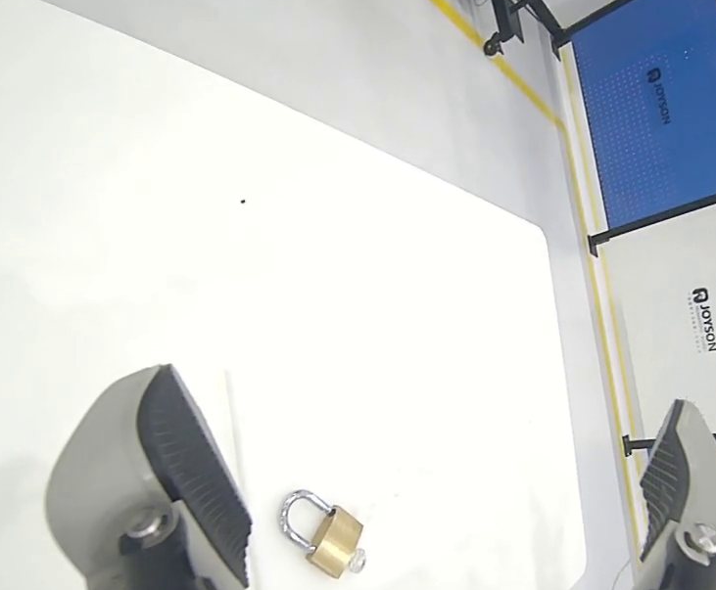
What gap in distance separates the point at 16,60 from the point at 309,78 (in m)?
1.41

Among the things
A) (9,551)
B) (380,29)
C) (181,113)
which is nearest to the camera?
(9,551)

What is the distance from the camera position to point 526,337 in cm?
66.3

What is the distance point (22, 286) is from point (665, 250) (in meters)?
3.31

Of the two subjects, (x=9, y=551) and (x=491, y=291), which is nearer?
(x=9, y=551)

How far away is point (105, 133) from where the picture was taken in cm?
32.6

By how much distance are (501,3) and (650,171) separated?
53.61 inches

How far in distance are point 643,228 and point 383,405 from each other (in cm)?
313.7

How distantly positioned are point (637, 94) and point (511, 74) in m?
0.96

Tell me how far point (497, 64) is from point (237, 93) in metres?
2.66

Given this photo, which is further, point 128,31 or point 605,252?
point 605,252

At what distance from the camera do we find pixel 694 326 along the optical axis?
102.49 inches

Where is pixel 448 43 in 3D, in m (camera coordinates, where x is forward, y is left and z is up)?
(2.321, -0.420, 1.155)

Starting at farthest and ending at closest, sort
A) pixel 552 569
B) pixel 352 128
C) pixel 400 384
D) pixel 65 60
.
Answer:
pixel 352 128
pixel 552 569
pixel 400 384
pixel 65 60

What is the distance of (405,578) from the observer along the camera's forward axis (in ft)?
1.28

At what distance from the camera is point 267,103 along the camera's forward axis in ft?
1.41

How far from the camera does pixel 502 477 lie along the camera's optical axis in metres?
0.54

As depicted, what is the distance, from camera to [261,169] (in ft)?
1.32

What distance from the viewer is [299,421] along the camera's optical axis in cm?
36.3

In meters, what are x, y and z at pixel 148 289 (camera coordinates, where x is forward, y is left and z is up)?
(0.318, 0.128, 0.002)

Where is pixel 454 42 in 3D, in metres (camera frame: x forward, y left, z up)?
(2.380, -0.464, 1.192)

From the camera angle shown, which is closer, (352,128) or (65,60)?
(65,60)

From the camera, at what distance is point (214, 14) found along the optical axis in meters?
1.40
